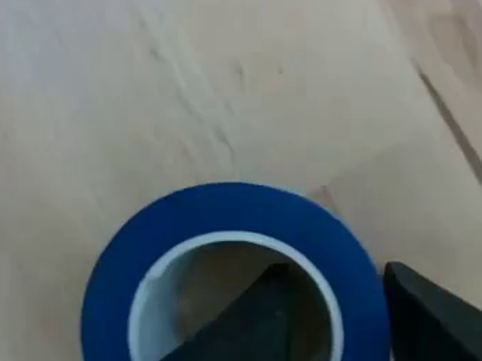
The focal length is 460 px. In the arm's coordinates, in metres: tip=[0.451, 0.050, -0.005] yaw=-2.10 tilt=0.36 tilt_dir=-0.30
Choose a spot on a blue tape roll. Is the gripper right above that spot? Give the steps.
Blue tape roll: at (209, 208)
Spot straight below the gripper: (347, 288)
Error right in the image ≈ -0.027 m
Error up in the image ≈ 0.020 m
Image right, in the arm's axes = (cos(yaw), sin(yaw)) = (cos(-2.10), sin(-2.10)) = (-0.505, -0.863)
Image up, in the arm's axes = (-sin(yaw), cos(yaw)) = (0.863, -0.505)
Move = error right × image right + error up × image up = -0.027 × (-0.505, -0.863) + 0.020 × (0.863, -0.505) = (0.031, 0.013) m
Target = tip + move = (0.451, 0.050) + (0.031, 0.013) = (0.482, 0.063) m
Length of the move = √(0.031² + 0.013²) = 0.034 m
Lined up (within 0.02 m)? 0.034 ≥ 0.02, so no
